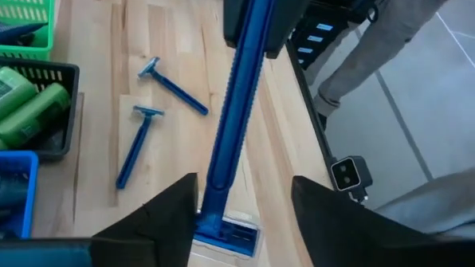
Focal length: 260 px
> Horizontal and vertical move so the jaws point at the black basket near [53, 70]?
Left 0.202 m; up 0.031 m.
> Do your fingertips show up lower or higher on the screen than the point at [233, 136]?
Lower.
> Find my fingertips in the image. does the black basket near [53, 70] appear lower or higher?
Higher.
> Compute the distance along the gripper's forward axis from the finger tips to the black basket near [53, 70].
0.203 m.
